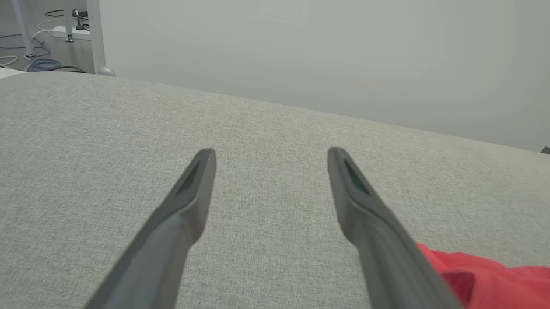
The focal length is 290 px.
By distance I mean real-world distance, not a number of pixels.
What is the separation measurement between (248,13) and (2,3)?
6.720 feet

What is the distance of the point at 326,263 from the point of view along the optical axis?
228mm

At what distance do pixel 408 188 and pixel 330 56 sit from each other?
1.290ft

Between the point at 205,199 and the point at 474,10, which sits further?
the point at 474,10

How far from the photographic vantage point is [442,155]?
1.357 ft

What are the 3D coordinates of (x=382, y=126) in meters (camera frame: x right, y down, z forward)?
(0.174, -0.047, 0.466)

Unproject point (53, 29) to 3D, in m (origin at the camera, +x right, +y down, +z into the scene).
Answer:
(-1.121, -0.634, 1.323)

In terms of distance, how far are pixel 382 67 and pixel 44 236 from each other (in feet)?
2.127

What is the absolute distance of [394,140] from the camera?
424 millimetres

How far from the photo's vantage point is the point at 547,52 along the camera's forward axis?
597 millimetres

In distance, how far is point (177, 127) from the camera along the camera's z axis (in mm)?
326

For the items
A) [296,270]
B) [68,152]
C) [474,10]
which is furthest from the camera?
[474,10]

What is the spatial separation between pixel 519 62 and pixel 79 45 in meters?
1.690

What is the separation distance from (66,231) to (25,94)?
0.811 feet

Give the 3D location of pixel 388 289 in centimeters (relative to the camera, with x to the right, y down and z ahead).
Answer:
(2.5, 3.0, 6.5)

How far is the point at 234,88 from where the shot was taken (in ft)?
2.233

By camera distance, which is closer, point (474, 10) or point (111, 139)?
point (111, 139)

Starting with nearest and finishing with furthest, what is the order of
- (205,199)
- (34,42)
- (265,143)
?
(205,199), (265,143), (34,42)

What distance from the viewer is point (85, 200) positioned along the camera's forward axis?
0.734ft

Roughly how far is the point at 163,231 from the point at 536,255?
0.364 m

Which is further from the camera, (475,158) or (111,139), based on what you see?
(475,158)

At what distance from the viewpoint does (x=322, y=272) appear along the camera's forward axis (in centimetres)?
22.1

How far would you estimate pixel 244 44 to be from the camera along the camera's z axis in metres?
0.616
